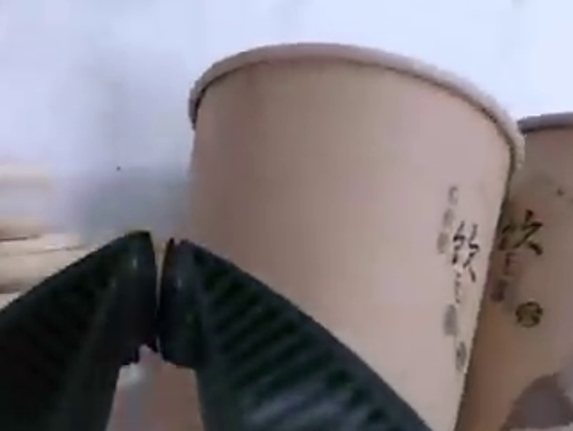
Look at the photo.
<question>depth of the point at [209, 321]
A) 51 mm
B) 114 mm
C) 76 mm</question>
<answer>B)</answer>
<question>Let me know the depth of the point at [273, 113].
A) 155 mm
B) 341 mm
C) 104 mm
D) 230 mm</question>
<answer>A)</answer>
<question>How far away does the point at [6, 408] sit from the point where this was shot?
A) 92 mm
B) 46 mm</question>
<answer>A)</answer>
<question>Report the depth value at the point at [411, 216].
A) 75 mm
B) 621 mm
C) 307 mm
D) 151 mm</question>
<answer>D)</answer>
<question>Looking at this photo, what's the depth of the point at [378, 66]?
A) 152 mm
B) 244 mm</question>
<answer>A)</answer>
<question>What's the 3D distance the point at [411, 216] to the point at [273, 113]?
A) 7 mm
B) 12 mm
C) 32 mm
D) 20 mm</question>
<answer>C)</answer>
